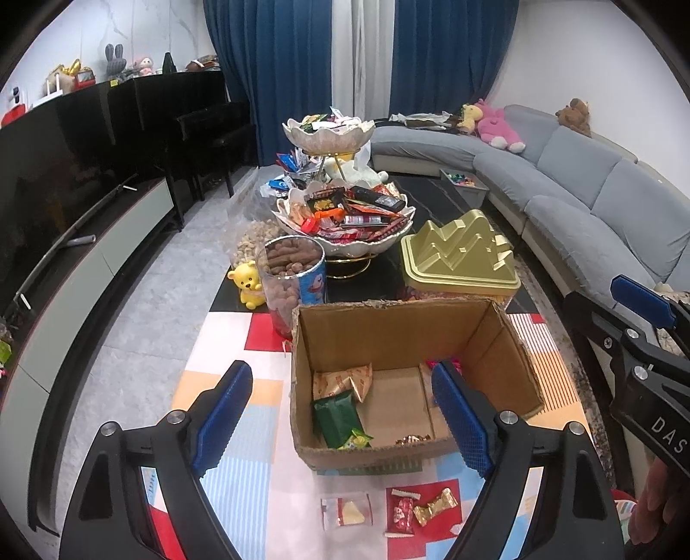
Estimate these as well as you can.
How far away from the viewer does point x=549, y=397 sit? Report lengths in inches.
12.8 inches
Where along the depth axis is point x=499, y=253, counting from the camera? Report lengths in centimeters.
37.8 centimeters
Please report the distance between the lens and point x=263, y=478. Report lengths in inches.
10.5 inches
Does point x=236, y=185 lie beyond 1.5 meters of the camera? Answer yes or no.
yes
